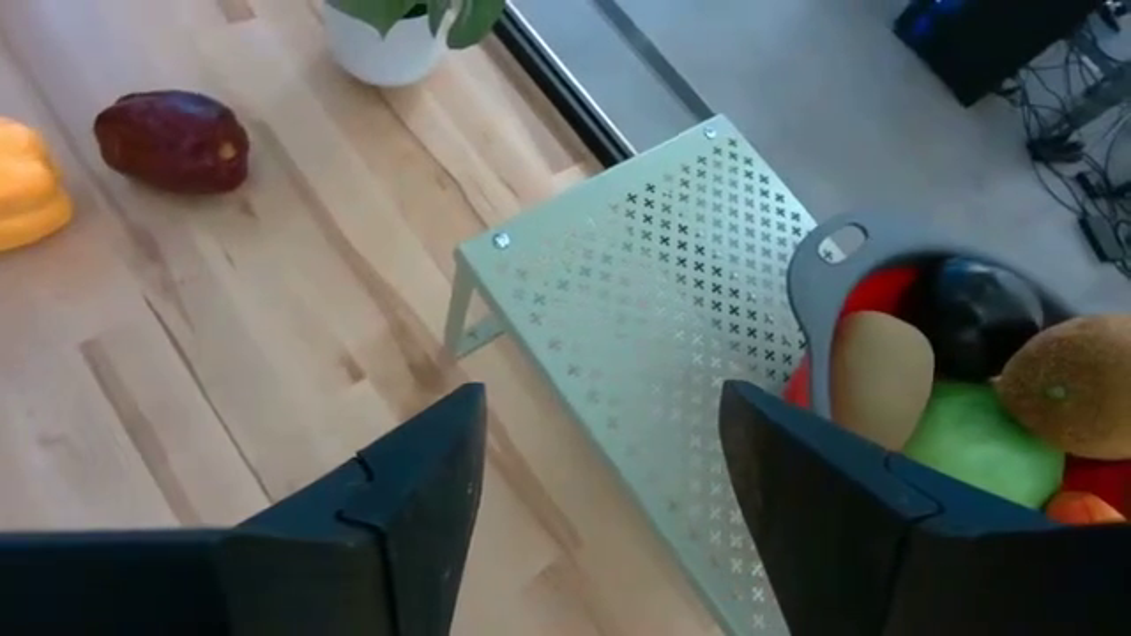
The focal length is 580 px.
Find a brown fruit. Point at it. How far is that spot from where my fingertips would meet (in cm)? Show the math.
Where the fingertips would meet: pixel (619, 411), depth: about 10.9 cm
Brown fruit: pixel (1062, 382), depth: about 21.8 cm
Forward = object depth - fingertip depth = 21.8 - 10.9 = 10.9 cm
Right of the fingertips: about 18.1 cm
Down from the fingertips: about 0.8 cm
Total distance = sqrt(forward^2 + right^2 + down^2) = sqrt(10.9^2 + 18.1^2 + 0.8^2) = 21.1 cm
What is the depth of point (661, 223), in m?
0.34
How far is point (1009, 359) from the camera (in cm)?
23.9
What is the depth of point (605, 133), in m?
0.52
